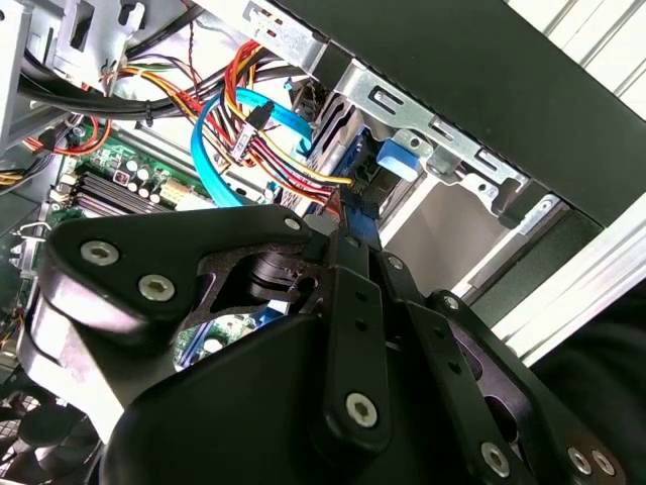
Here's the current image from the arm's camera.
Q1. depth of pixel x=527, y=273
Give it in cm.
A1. About 17.0cm from the camera.

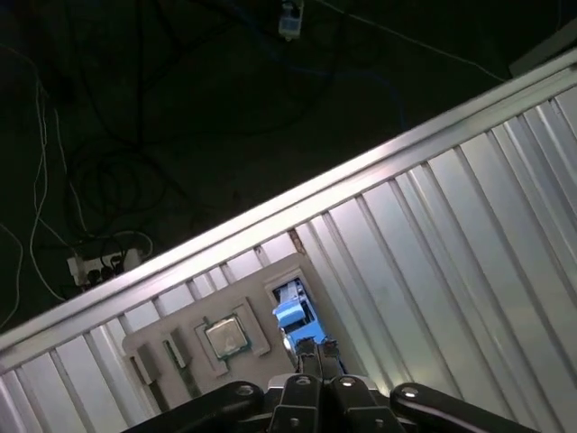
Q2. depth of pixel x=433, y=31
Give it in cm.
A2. About 123.1cm from the camera.

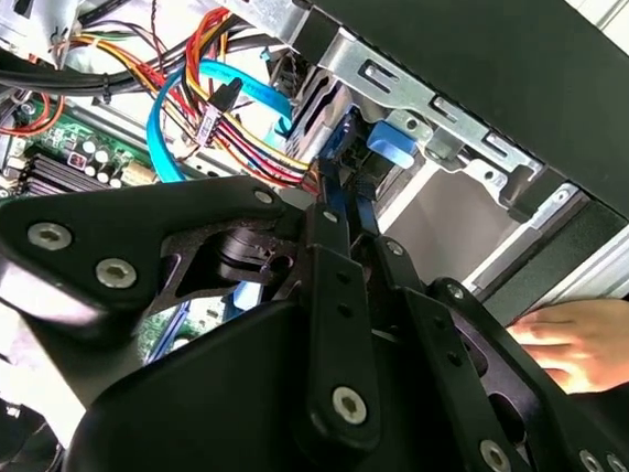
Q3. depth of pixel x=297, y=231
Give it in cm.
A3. About 11.7cm from the camera.

